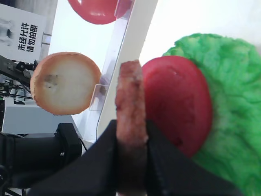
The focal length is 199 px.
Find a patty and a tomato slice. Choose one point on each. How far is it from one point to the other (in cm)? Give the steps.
Patty: at (129, 93), depth ≈ 9.3 cm
Tomato slice: at (179, 106), depth ≈ 14.2 cm
Gap across the image ≈ 3.6 cm
Depth gap = 14.2 - 9.3 = 4.9 cm
Distance = sqrt(gap across the image^2 + depth gap^2) = sqrt(3.6^2 + 4.9^2) = 6.1 cm
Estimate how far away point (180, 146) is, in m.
0.138
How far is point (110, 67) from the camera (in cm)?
26.4
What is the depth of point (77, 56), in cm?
27.6
